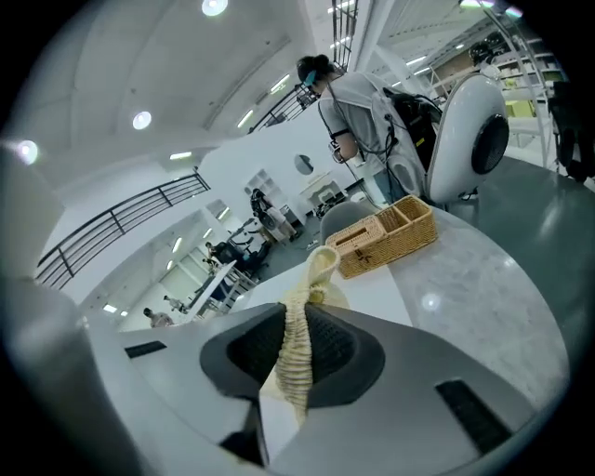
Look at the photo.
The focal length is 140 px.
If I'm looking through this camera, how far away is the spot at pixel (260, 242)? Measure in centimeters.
~430.5 centimeters.
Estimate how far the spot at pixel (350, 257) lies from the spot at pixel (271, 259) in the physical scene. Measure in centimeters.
~321.0 centimeters.
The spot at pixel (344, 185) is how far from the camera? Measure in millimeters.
~3575 millimeters.
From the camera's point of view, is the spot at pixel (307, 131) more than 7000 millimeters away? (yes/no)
No.
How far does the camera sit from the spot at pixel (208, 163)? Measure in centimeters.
~391.4 centimeters.
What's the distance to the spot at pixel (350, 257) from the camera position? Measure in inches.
~14.8 inches.
